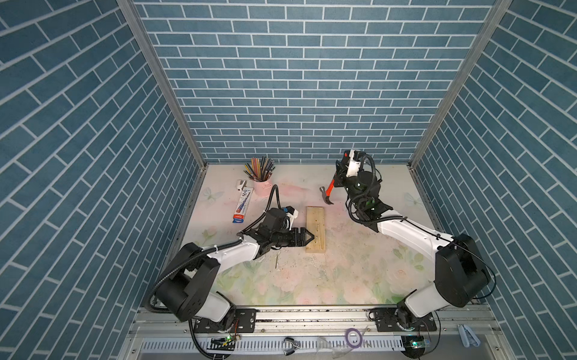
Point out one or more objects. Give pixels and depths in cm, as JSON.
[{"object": "bundle of coloured pencils", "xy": [257, 169], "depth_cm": 104.4}, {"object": "white blue pencil box", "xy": [239, 214], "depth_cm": 101.2}]
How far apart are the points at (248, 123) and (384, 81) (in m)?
0.635
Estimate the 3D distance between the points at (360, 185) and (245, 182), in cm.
66.9
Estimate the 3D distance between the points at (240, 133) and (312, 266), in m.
0.721
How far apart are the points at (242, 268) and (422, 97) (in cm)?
105.8
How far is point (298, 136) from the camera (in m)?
1.132
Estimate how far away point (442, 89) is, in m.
0.947
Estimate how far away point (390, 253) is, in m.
0.919
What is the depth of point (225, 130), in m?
1.105
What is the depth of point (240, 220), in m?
0.999
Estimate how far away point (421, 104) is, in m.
0.998
